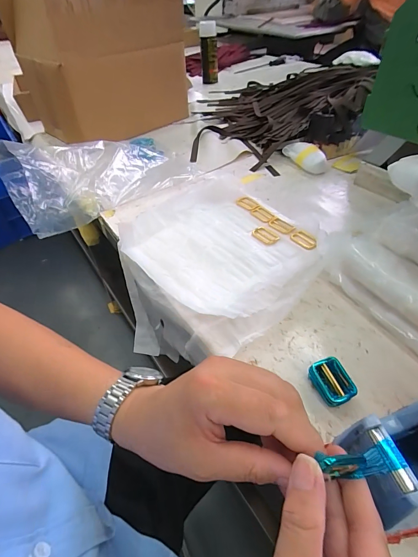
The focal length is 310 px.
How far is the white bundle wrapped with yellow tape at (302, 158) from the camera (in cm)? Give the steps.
Edges: (288, 144), (324, 173)
Real size: about 10.3 cm
Apparent size = sqrt((324 - 288)^2 + (173 - 144)^2) = 46 px
Depth = focal length * real size / apparent size = 310 * 10.3 / 46 = 69.4 cm
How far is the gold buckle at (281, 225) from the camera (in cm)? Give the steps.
Edges: (270, 220), (291, 232)
Real size: about 4.3 cm
Apparent size = sqrt((291 - 270)^2 + (232 - 220)^2) = 24 px
Depth = focal length * real size / apparent size = 310 * 4.3 / 24 = 55.5 cm
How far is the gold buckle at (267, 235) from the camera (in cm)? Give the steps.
Edges: (254, 229), (276, 243)
Real size: about 4.3 cm
Apparent size = sqrt((276 - 254)^2 + (243 - 229)^2) = 26 px
Depth = focal length * real size / apparent size = 310 * 4.3 / 26 = 51.3 cm
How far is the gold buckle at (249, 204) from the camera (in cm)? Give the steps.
Edges: (238, 199), (256, 208)
Real size: about 3.9 cm
Apparent size = sqrt((256 - 238)^2 + (208 - 199)^2) = 20 px
Depth = focal length * real size / apparent size = 310 * 3.9 / 20 = 60.5 cm
